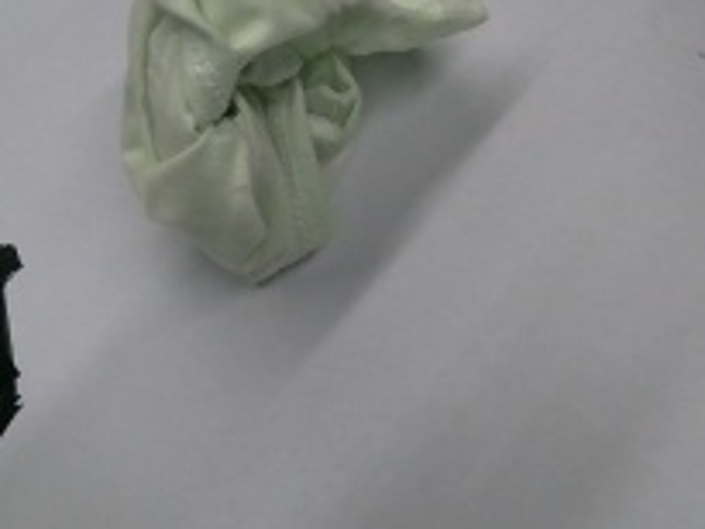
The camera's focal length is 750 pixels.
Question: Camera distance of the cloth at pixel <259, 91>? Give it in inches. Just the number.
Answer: 7.6

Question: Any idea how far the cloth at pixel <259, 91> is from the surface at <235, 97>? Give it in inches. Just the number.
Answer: 0.7

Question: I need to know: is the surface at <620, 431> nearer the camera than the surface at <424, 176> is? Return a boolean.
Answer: true

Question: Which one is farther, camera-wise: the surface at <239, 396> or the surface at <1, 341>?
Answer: surface at <239, 396>

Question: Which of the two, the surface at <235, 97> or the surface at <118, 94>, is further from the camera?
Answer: surface at <118, 94>

